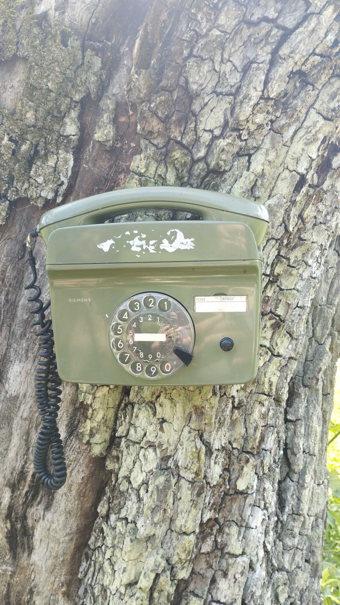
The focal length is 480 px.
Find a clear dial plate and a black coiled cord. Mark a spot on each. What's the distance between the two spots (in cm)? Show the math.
Clear dial plate: at (150, 334), depth ≈ 44.9 cm
Black coiled cord: at (46, 390), depth ≈ 51.6 cm
Difference in the image plane ≈ 13.1 cm
Depth difference = 51.6 − 44.9 = 6.7 cm
Distance = √(difference in the image plane² + depth difference²) = √(13.1² + 6.7²) = 14.7 cm
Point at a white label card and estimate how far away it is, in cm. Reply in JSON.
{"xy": [221, 303], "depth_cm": 44.2}
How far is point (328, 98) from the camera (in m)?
0.519
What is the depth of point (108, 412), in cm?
54.1
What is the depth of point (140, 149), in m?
0.545
